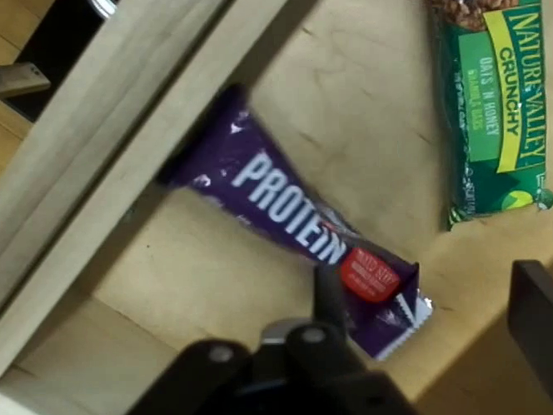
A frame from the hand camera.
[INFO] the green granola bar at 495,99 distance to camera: 248 millimetres
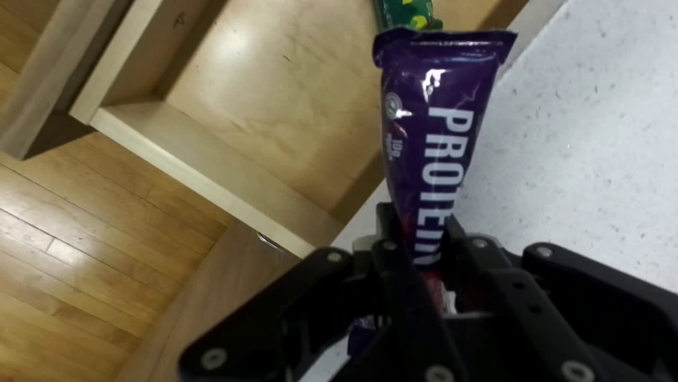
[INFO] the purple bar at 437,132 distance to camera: 120 millimetres
